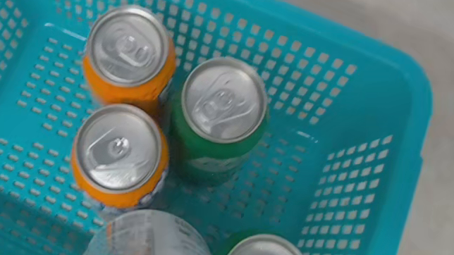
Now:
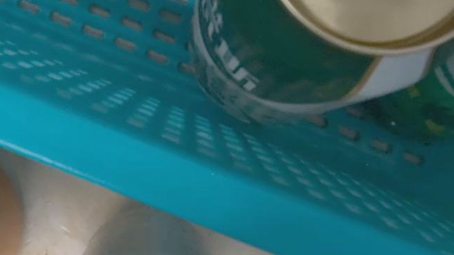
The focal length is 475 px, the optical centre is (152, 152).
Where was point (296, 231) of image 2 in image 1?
out of view
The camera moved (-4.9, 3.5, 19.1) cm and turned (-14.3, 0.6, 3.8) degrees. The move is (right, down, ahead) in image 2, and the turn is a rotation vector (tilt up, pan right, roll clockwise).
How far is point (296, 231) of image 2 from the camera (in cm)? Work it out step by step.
Same point in image 1: out of view, so can't triangulate
Depth by eye ≈ 10.8 cm
